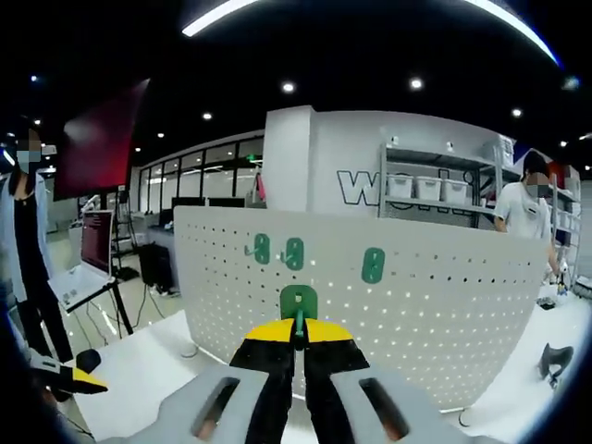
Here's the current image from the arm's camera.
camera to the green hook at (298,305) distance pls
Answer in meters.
0.12

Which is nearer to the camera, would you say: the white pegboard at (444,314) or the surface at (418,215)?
white pegboard at (444,314)

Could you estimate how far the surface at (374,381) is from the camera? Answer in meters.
0.05

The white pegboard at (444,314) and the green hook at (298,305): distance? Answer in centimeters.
21

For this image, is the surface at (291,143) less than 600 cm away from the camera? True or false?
True

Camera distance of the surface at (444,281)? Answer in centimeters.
19

